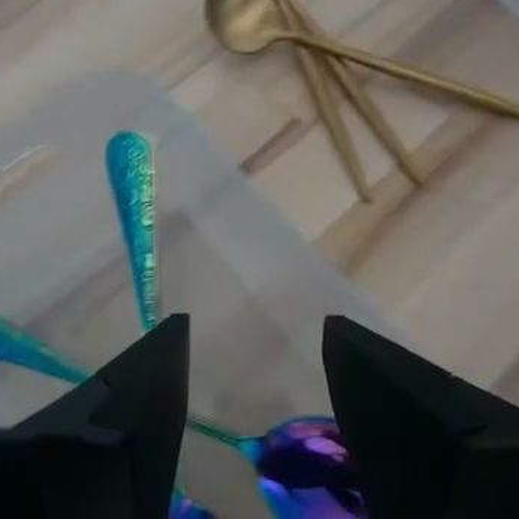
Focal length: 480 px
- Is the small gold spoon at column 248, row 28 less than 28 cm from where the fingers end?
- Yes
